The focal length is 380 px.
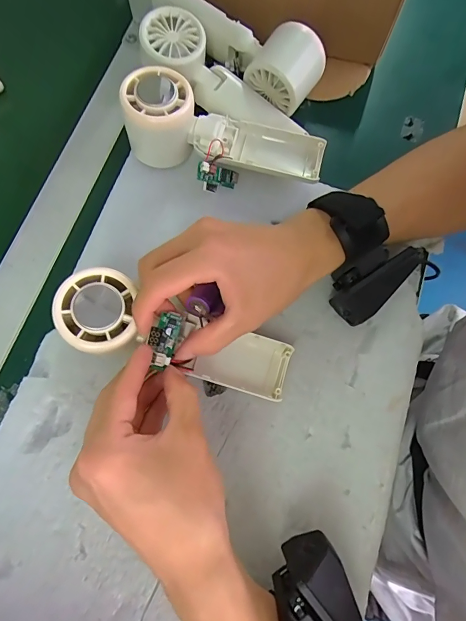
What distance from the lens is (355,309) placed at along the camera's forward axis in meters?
0.276

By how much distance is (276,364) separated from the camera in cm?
28.7

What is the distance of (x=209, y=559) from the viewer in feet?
0.613

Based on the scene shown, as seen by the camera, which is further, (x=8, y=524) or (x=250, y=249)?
(x=8, y=524)

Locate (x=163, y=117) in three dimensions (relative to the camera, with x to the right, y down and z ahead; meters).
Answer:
(-0.052, -0.145, 0.282)

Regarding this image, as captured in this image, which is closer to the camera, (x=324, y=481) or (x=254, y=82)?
(x=324, y=481)

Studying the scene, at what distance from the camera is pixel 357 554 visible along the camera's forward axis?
262mm

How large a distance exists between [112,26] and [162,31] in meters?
0.261

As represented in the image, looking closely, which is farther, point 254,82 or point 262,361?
point 254,82

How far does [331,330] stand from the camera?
0.299 meters

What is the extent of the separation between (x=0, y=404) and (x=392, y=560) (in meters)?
0.396

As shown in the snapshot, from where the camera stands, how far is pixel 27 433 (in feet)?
0.894

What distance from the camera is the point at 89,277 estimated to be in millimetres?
247

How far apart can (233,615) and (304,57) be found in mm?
401

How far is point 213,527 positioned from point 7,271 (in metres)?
0.257

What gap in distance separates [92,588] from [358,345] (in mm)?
251

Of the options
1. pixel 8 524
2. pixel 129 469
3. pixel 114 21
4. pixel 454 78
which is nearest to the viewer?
pixel 129 469

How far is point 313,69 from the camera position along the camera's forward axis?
0.332 meters

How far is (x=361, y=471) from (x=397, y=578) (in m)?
0.179

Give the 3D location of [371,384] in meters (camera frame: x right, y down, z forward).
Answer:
(0.105, 0.056, 0.288)

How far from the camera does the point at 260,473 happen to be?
27.4 centimetres

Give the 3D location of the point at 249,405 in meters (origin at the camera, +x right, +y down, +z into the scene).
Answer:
(0.012, 0.072, 0.284)

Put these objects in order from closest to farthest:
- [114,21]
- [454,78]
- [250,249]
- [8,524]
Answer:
[250,249]
[8,524]
[454,78]
[114,21]
